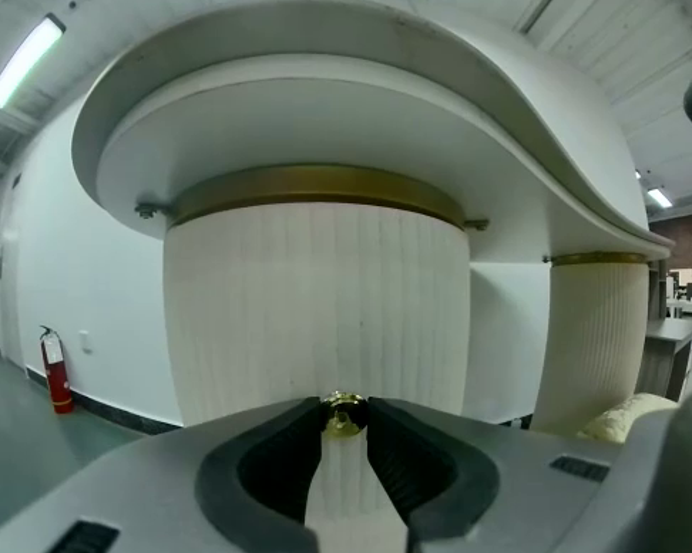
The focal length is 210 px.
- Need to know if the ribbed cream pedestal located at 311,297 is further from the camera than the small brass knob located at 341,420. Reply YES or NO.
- YES.
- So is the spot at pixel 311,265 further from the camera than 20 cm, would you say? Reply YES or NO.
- NO.
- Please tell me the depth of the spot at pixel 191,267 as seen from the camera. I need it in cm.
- 11.7 cm.
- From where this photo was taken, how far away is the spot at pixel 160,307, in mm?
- 632 mm.
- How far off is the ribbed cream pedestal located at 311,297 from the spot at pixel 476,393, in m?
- 0.854 m.
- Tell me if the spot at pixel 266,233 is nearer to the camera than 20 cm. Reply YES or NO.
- YES.
